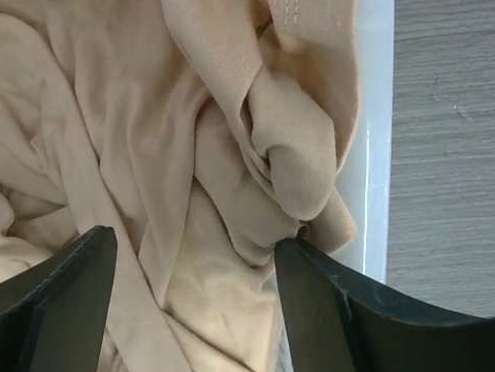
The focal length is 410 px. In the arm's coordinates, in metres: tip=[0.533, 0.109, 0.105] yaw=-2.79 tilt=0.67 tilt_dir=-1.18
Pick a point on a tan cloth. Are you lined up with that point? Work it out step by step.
Tan cloth: pixel (118, 78)
Going straight down, the gripper lands at: (195, 226)
Offset right in the picture ≈ -0.033 m
Offset up in the picture ≈ 0.058 m
Picture right, in the arm's axes = (cos(yaw), sin(yaw)) = (cos(-2.79), sin(-2.79)) = (-0.939, -0.344)
Picture up, in the arm's axes = (-sin(yaw), cos(yaw)) = (0.344, -0.939)
Move = offset right × picture right + offset up × picture up = -0.033 × (-0.939, -0.344) + 0.058 × (0.344, -0.939) = (0.051, -0.043) m
Target = tip + move = (0.533, 0.109) + (0.051, -0.043) = (0.584, 0.066) m
Distance to move = √(0.051² + (-0.043)²) = 0.067 m
Lined up (within 0.02 m)? 0.067 ≥ 0.02, so no
